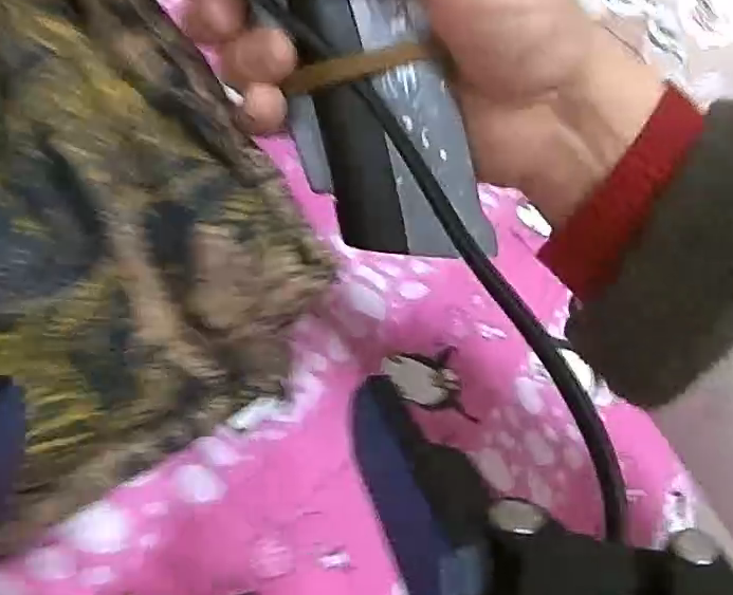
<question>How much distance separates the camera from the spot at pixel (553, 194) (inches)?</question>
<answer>6.8 in</answer>
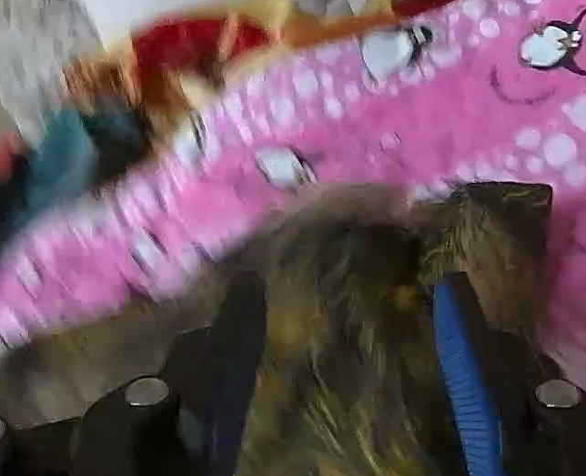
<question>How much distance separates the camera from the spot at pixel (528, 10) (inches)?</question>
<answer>11.8 in</answer>
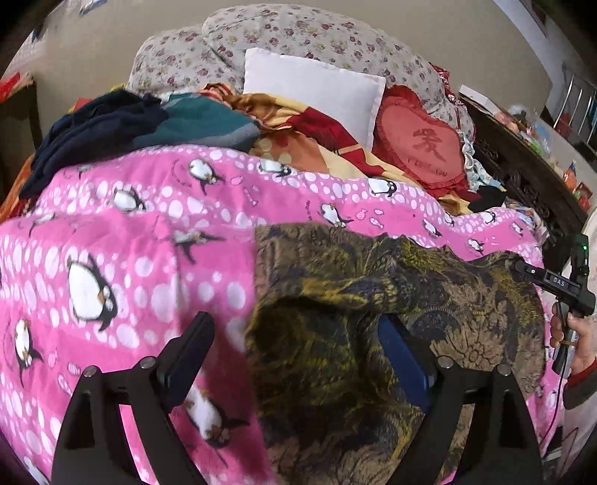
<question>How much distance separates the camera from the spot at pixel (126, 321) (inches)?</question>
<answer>4.4 in</answer>
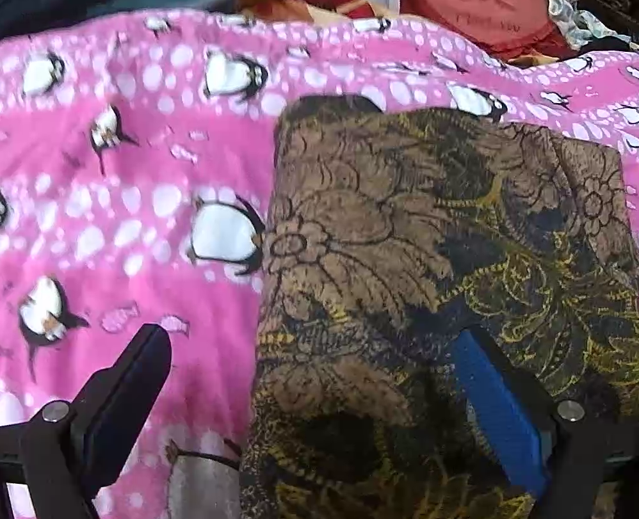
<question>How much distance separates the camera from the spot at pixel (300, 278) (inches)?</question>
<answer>6.0 in</answer>
